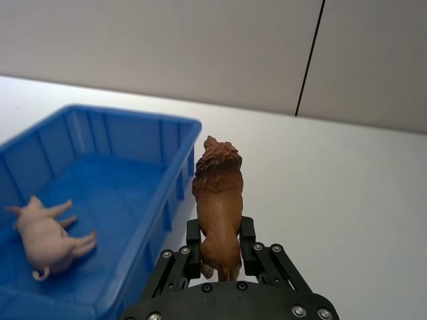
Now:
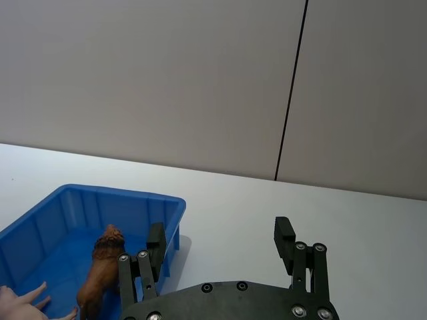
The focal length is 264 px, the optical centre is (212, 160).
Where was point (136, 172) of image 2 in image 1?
[146, 105]
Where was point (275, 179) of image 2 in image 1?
[295, 113]
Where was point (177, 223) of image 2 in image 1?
[193, 143]
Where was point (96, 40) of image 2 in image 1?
out of view
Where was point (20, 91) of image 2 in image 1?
[15, 13]
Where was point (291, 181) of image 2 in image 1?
[313, 117]
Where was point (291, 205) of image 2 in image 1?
[313, 139]
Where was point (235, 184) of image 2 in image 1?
[252, 119]
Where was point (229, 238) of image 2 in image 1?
[246, 168]
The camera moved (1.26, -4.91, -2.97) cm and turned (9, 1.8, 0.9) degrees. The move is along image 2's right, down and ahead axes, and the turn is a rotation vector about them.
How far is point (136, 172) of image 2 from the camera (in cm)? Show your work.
Same point in image 1: (146, 105)
Lens distortion: small
Without the rotation = (146, 105) rotated by (-9, -1.8, -0.9) degrees = (138, 148)
Shift in y = 148 − 172 = -24 px
Pixels from centre = 148 − 160 = -12 px
Depth = (focal length × move down − pixels from centre × move ahead) ÷ shift = (264 × (-4.91) − (-12) × (-2.97)) ÷ (-24) = (-1296.24 − 35.64) ÷ (-24) = -1331.88 ÷ (-24) = 55.5 cm
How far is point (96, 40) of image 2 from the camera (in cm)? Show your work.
Same point in image 1: out of view, so can't triangulate
Estimated depth ≈ 50.5 cm
